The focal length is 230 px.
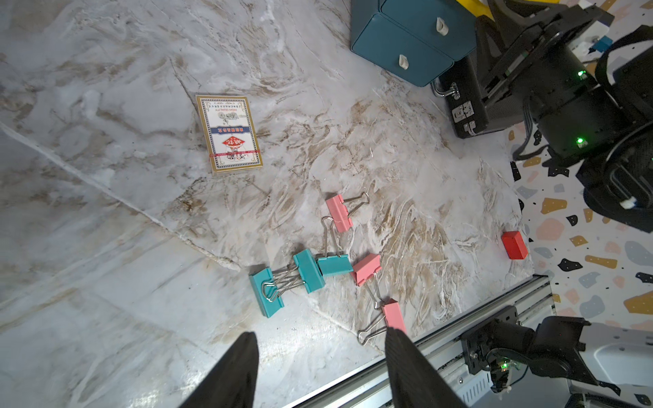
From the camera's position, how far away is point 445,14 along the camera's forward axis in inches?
13.28

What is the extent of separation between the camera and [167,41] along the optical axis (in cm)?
27.6

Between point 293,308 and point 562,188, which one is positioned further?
point 562,188

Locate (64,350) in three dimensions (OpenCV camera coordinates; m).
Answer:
(-0.229, 0.114, 0.202)

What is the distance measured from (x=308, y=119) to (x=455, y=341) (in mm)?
460

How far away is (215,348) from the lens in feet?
0.83

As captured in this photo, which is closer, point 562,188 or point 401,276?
point 401,276

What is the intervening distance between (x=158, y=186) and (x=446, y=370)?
0.52m

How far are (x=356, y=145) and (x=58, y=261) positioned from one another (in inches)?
14.91

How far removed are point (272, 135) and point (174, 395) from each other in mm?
299

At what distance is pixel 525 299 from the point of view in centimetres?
56.4

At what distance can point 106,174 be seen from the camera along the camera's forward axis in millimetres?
232

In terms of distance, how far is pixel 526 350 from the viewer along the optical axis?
40.4 centimetres

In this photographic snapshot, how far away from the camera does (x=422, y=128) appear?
47.5cm

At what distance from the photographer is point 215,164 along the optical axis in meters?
0.26

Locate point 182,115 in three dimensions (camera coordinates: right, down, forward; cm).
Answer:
(-16.6, -10.7, 27.1)

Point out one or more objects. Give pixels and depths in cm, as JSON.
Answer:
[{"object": "small red block", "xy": [514, 244], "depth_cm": 53.7}]

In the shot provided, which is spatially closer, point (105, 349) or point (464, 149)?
point (105, 349)
